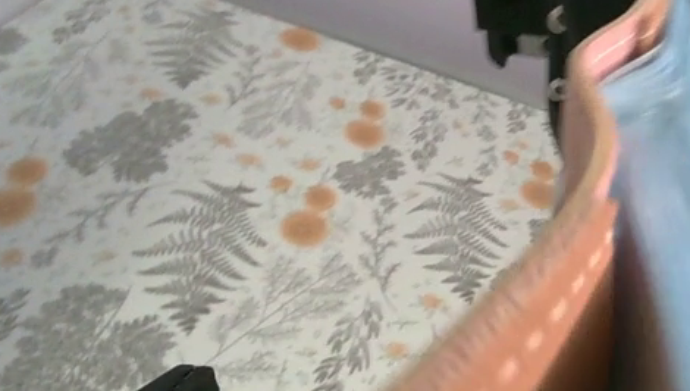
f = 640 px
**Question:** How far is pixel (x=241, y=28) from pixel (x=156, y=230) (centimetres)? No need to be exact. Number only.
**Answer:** 31

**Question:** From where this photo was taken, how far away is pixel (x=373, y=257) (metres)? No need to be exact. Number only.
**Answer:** 0.57

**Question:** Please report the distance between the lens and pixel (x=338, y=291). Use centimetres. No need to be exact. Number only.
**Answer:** 54

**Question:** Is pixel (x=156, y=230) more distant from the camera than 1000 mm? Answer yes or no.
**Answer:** No.

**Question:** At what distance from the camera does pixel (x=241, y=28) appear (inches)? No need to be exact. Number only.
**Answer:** 31

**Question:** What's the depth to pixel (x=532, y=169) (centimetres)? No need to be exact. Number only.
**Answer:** 68

